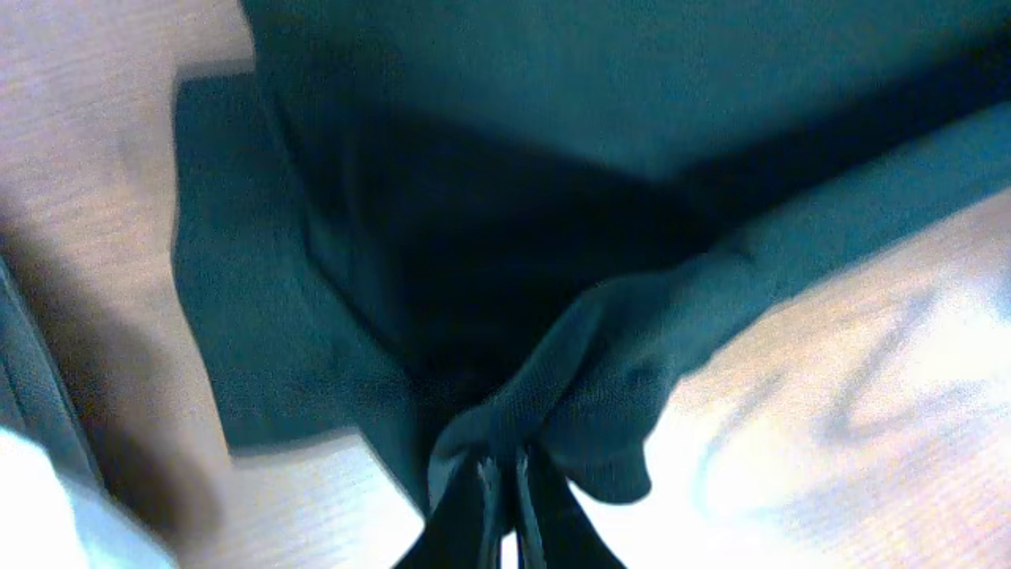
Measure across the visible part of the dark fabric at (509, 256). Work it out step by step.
Actual size ≈ 38.1 cm
Edges: (174, 256), (863, 256)
Size in pixels = 863 - 174 = 689 px
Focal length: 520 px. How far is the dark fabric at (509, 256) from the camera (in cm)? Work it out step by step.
Distance = focal length × actual size / size in pixels = 520 × 38.1 / 689 = 28.8 cm
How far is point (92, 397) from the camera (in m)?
0.25
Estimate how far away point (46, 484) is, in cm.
17.5
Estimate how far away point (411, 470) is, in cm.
25.3
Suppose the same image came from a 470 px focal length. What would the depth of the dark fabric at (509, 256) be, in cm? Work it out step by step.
Distance = focal length × actual size / size in pixels = 470 × 38.1 / 689 = 26.0 cm
